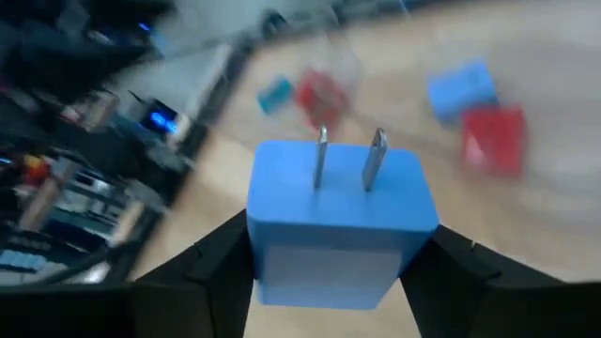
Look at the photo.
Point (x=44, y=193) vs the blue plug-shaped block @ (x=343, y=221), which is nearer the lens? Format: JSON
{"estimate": "blue plug-shaped block @ (x=343, y=221)"}
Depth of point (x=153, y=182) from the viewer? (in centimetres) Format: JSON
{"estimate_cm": 60.7}
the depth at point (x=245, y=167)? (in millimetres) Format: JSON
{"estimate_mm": 521}
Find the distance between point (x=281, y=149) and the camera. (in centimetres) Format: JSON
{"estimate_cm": 8.9}
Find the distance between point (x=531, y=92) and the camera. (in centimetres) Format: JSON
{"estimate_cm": 28.6}
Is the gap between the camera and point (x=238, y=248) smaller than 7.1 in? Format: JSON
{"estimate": true}
